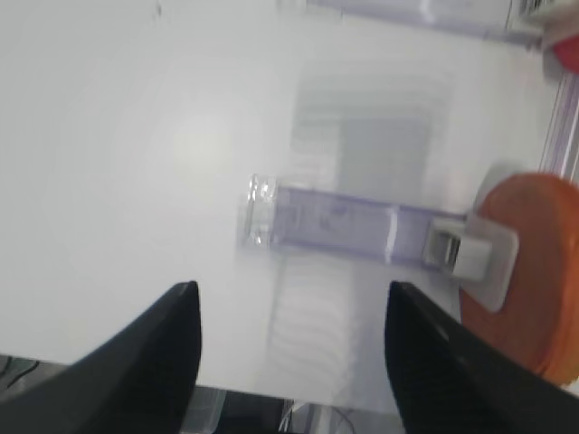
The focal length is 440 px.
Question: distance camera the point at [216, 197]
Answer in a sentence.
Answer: From the lens, the point at [216, 197] is about 0.260 m away.

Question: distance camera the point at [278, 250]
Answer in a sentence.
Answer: From the lens, the point at [278, 250] is about 0.265 m away.

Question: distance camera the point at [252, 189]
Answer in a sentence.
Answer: From the lens, the point at [252, 189] is about 0.259 m away.

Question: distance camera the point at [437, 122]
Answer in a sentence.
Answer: From the lens, the point at [437, 122] is about 0.254 m away.

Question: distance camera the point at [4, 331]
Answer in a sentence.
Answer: From the lens, the point at [4, 331] is about 0.271 m away.

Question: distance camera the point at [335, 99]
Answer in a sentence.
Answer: From the lens, the point at [335, 99] is about 0.252 m away.

